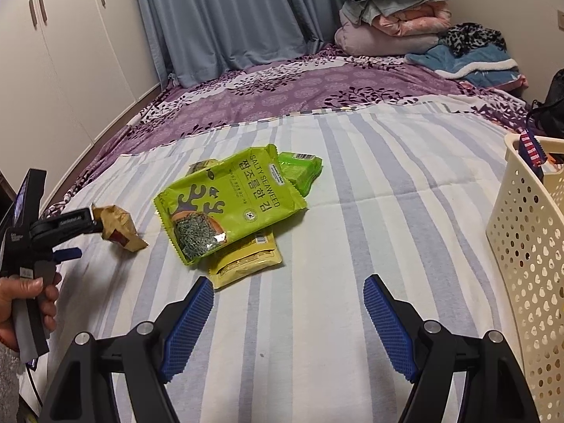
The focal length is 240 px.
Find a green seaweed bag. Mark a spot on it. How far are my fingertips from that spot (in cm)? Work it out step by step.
Where the fingertips would meet: pixel (290, 281), depth ~ 12.9 cm
Green seaweed bag: pixel (226, 203), depth ~ 23.9 cm
Forward = object depth - fingertip depth = 23.9 - 12.9 = 11.0 cm
Right of the fingertips ~ -6.3 cm
Down from the fingertips ~ -4.7 cm
Total distance = sqrt(forward**2 + right**2 + down**2) = sqrt(11.0**2 + (-6.3)**2 + (-4.7)**2) = 13.5 cm
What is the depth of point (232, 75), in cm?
122.0
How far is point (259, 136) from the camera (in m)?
0.462
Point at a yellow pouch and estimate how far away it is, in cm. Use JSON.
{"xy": [246, 264], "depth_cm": 22.3}
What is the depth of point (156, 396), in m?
0.043
